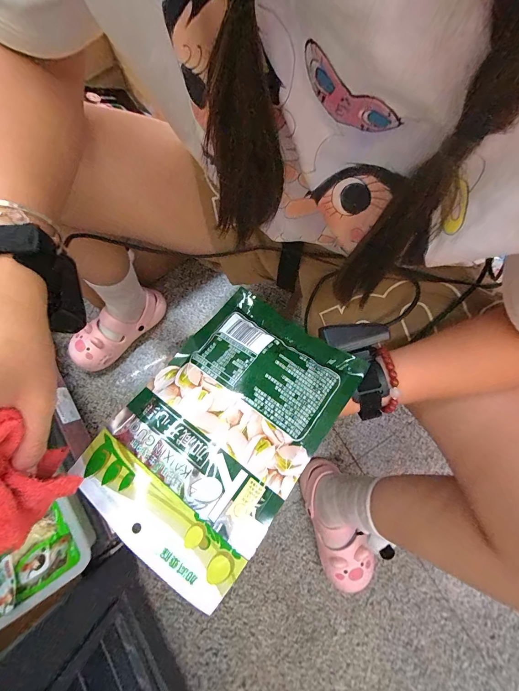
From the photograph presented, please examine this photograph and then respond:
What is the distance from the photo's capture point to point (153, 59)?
23.5 centimetres

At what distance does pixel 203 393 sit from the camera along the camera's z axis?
28.8cm

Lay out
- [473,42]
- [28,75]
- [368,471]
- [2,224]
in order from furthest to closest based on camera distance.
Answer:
[368,471] > [28,75] > [2,224] > [473,42]

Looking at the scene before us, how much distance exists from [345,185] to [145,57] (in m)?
0.177

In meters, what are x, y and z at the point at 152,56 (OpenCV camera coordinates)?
(-0.080, -0.216, 0.234)

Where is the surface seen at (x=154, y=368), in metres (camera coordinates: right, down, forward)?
(-0.259, 0.056, 0.769)

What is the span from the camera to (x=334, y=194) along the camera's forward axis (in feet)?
0.822

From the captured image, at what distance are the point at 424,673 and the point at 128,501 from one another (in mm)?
746

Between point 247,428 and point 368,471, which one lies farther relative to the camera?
point 368,471

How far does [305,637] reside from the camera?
61.9 centimetres

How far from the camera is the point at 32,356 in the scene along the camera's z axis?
0.689 ft

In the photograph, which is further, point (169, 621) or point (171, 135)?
point (169, 621)

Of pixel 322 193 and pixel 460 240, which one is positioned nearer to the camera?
pixel 460 240

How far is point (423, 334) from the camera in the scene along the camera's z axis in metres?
0.377

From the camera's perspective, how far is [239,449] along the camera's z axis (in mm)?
267

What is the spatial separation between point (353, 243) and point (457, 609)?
793mm

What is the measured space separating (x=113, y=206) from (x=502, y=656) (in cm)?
103.9

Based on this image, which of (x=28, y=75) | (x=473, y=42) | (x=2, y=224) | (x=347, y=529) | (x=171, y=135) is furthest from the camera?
(x=347, y=529)

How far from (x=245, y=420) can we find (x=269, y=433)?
2.4cm

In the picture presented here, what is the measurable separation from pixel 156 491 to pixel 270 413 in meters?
0.114

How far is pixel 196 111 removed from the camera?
23.1 centimetres

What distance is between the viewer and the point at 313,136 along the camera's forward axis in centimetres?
22.1

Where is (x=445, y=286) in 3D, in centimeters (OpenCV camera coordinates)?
(21.7, -6.9, 36.5)
